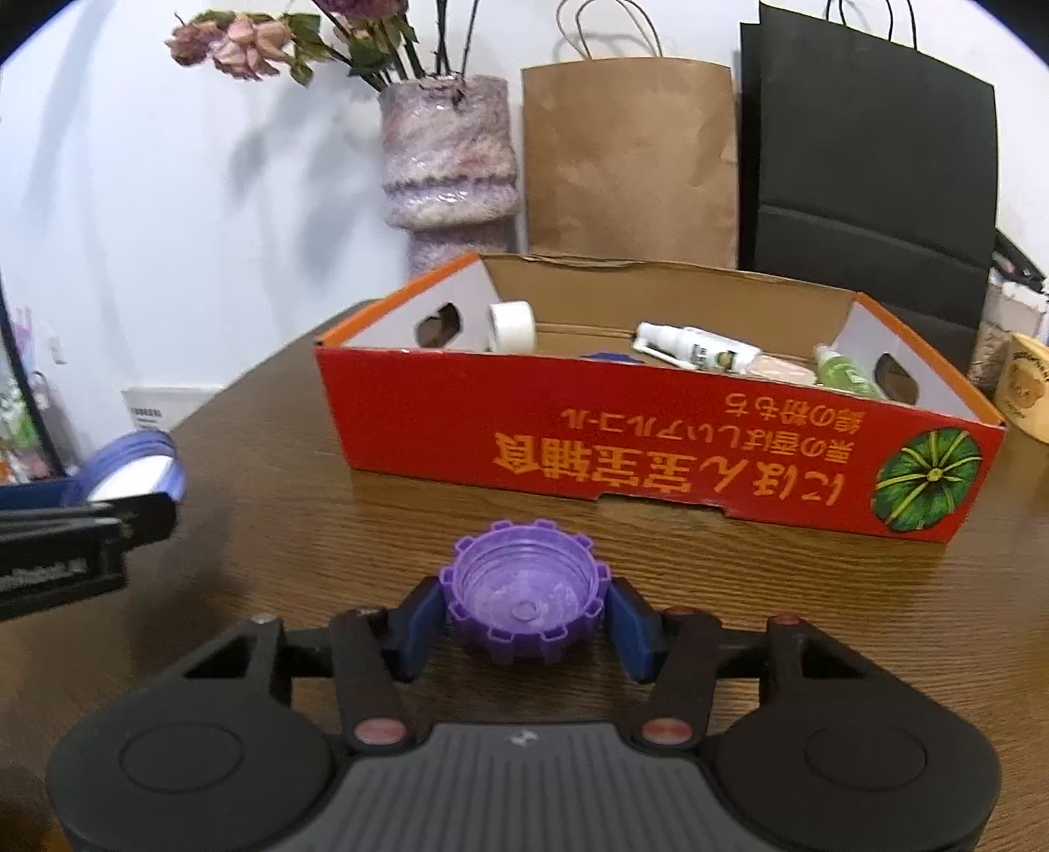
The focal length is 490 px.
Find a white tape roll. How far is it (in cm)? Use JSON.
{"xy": [513, 326], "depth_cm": 32.3}
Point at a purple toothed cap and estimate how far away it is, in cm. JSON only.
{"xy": [529, 601], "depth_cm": 14.7}
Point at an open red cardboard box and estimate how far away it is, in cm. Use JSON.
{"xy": [657, 453], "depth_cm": 19.6}
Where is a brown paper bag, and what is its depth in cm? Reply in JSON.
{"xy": [631, 165], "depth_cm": 37.5}
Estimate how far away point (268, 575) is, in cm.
18.9
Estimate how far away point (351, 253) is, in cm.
56.1
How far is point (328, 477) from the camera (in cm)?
24.8
